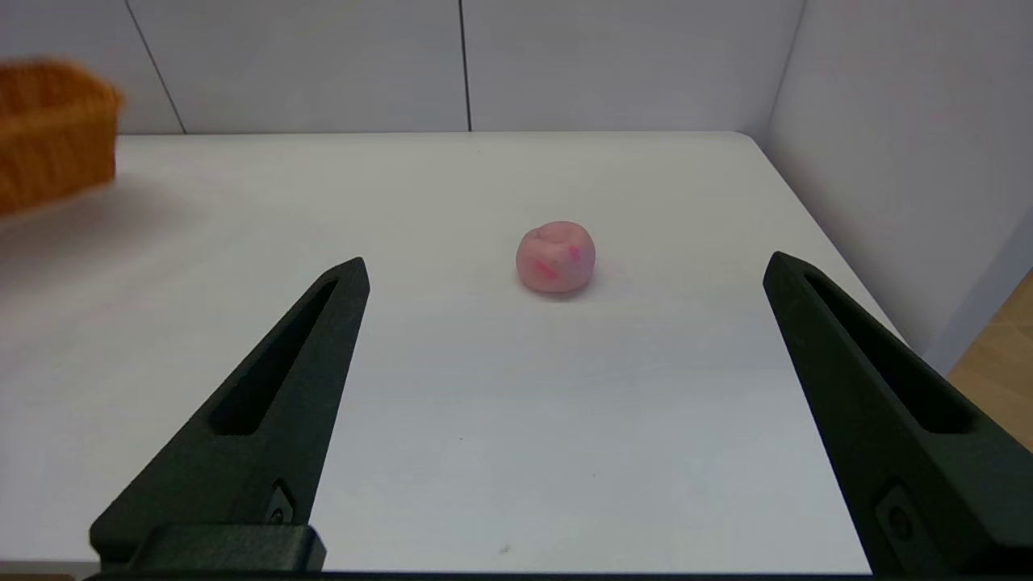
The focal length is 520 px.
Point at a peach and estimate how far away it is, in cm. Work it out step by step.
Position in the image: (555, 257)
Edges: (516, 259), (595, 259)
Apparent size = 595 - 516 = 79 px
True size ≈ 6.1 cm
Depth = focal length · true size / apparent size = 520 · 6.1 / 79 = 40.2 cm
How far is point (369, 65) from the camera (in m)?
0.63
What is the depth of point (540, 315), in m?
0.40
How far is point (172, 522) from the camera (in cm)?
6.3
